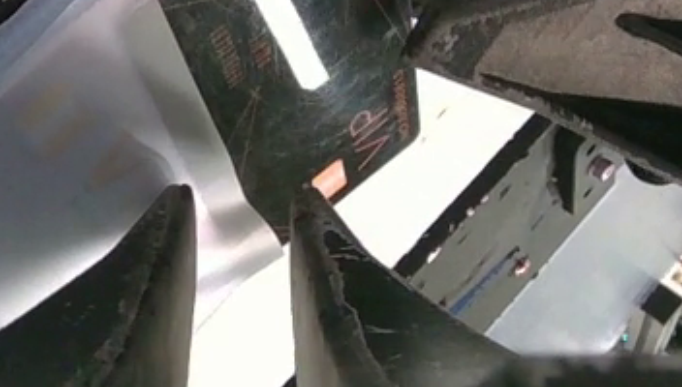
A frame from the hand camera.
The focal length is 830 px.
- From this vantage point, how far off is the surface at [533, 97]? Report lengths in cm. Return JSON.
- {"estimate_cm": 16.2}
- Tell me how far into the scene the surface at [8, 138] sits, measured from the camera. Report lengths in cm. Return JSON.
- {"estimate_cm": 11.6}
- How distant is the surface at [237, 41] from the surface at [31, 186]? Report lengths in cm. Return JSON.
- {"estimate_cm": 4.0}
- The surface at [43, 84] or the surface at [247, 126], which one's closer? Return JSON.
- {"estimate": "surface at [43, 84]"}
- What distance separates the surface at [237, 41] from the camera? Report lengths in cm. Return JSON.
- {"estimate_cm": 13.5}
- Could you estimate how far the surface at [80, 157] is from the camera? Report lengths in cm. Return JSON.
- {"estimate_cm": 12.8}
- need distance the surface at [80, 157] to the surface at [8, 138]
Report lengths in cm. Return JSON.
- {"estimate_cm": 1.4}
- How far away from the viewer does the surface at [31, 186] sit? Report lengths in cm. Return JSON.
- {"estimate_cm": 12.4}
